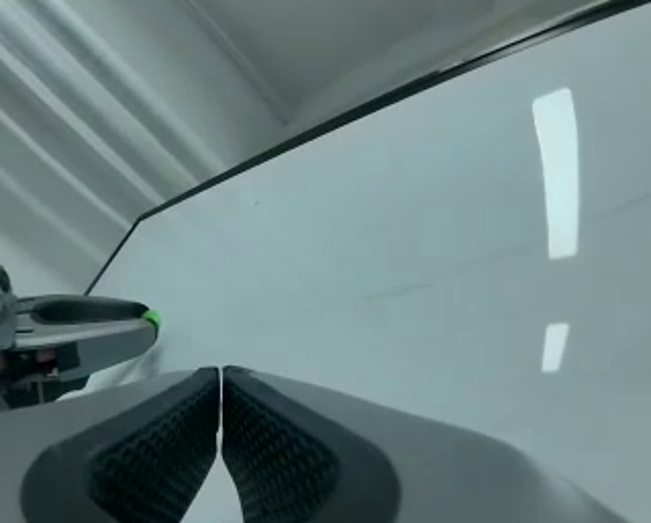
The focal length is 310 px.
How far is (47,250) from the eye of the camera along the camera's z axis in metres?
0.804

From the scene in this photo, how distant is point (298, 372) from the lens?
0.163m

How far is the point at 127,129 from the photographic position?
738 millimetres

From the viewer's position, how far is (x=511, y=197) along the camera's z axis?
0.159 metres

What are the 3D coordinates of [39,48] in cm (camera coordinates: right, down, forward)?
(-78.4, -61.4, 50.1)

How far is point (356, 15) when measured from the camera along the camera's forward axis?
1416 millimetres

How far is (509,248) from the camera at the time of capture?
0.475 ft

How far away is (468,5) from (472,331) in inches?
72.52

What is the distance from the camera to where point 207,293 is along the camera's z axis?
9.97 inches

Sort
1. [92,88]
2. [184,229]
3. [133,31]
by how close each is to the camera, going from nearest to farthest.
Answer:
[184,229] → [92,88] → [133,31]

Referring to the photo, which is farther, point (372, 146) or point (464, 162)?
point (372, 146)

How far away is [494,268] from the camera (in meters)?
0.144

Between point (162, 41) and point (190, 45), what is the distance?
0.592ft

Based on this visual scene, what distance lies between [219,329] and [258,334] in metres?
0.040

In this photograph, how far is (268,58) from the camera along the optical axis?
5.382ft

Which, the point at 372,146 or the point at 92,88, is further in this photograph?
the point at 92,88

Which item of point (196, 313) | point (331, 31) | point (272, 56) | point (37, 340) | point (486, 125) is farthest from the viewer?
point (272, 56)

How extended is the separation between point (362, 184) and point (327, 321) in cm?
11.0

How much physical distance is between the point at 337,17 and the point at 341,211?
1756mm

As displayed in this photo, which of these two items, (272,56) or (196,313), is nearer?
(196,313)

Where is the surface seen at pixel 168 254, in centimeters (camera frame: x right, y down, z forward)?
(-19.4, -0.5, 35.3)

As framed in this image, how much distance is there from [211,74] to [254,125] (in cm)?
39.0

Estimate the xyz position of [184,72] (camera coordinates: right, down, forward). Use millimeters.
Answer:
(-683, -984, 1297)
